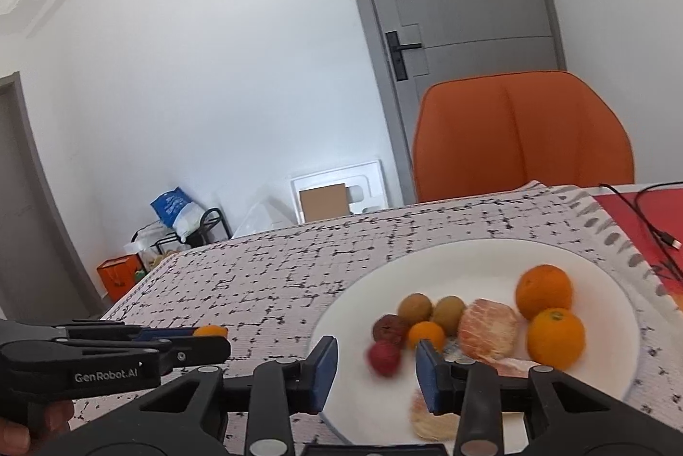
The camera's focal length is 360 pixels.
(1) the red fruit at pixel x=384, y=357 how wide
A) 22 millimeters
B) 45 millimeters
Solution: A)
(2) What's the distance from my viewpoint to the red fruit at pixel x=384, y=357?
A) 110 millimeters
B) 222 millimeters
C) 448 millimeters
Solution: B)
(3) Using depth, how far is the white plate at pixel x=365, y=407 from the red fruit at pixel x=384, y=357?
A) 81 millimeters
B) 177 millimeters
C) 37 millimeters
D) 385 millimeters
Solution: C)
